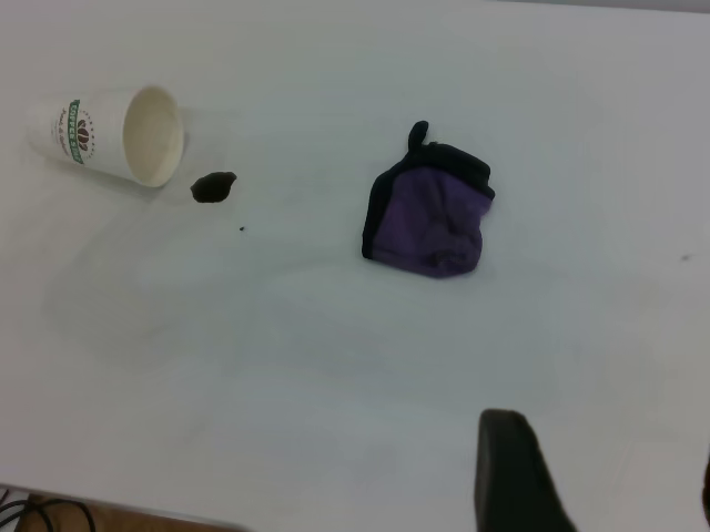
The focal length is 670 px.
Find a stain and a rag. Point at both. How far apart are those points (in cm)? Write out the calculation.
Stain: at (213, 186), depth: about 61.7 cm
Rag: at (430, 216), depth: about 56.3 cm
Difference in the image plane: about 19.5 cm
Depth difference = 61.7 - 56.3 = 5.4 cm
Straight-line distance = sqrt(difference in the image plane^2 + depth difference^2) = sqrt(19.5^2 + 5.4^2) = 20.2 cm
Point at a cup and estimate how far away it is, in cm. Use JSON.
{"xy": [112, 133], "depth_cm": 56.2}
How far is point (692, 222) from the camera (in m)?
0.566
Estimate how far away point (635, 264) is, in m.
0.547
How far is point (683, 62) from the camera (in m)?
0.668
